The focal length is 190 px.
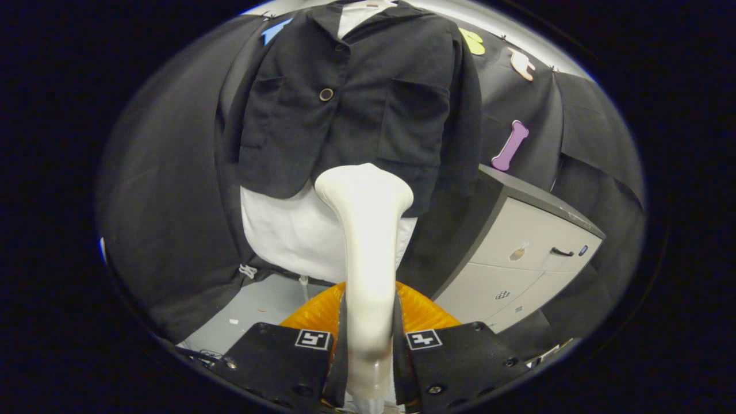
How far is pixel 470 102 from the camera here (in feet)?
0.78

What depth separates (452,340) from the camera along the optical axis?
57 mm

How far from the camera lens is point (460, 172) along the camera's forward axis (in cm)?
27.9

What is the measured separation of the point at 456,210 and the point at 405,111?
0.22 meters

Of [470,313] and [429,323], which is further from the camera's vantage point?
[470,313]

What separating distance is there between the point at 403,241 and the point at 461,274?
0.14 metres

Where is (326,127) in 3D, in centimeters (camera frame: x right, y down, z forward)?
(-6.2, -13.4, 22.3)

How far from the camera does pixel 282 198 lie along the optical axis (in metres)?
0.24

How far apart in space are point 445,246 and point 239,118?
19.79 inches

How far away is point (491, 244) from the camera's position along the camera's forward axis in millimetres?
262

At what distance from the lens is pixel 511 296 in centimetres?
31.6

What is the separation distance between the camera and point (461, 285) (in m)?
0.32

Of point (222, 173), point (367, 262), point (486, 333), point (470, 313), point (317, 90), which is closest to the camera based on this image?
point (486, 333)

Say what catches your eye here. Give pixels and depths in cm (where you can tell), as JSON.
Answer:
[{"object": "small dark handle", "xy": [558, 252]}, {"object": "floor", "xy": [253, 310], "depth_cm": 78.2}, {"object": "cabinet", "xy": [520, 270], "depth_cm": 27.7}]

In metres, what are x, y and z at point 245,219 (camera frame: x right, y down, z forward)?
(-0.233, 0.010, 0.291)

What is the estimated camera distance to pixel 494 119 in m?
0.56

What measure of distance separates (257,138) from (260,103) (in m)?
0.08

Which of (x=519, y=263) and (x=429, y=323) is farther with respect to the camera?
(x=519, y=263)
